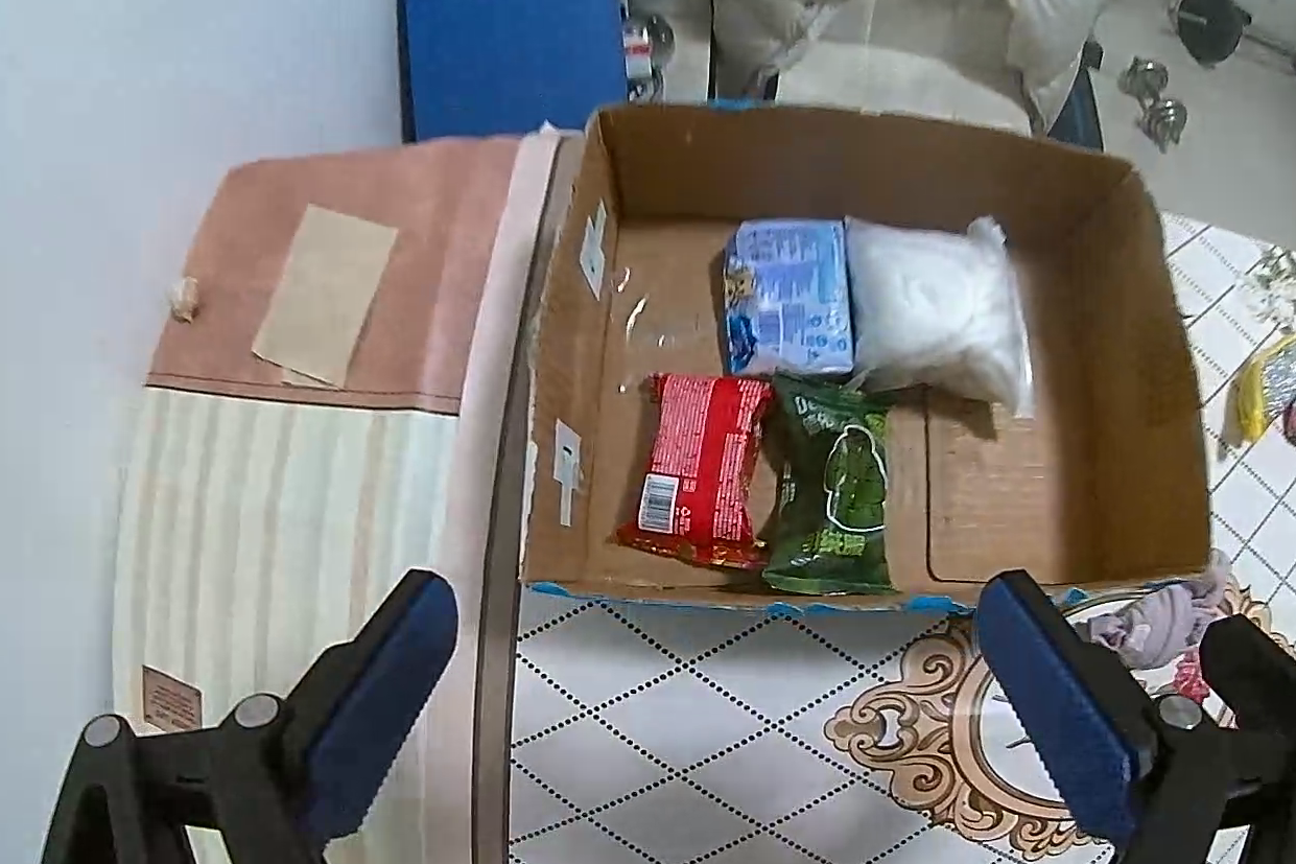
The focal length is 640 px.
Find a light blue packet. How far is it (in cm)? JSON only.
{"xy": [788, 296], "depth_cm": 37.4}
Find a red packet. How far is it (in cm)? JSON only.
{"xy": [700, 468], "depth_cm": 33.7}
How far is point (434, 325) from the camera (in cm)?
40.7
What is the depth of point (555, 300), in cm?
30.2
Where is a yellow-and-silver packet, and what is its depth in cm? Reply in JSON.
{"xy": [1264, 384], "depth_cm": 36.6}
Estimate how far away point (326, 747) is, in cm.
6.1
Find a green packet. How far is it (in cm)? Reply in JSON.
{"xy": [835, 489], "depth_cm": 32.2}
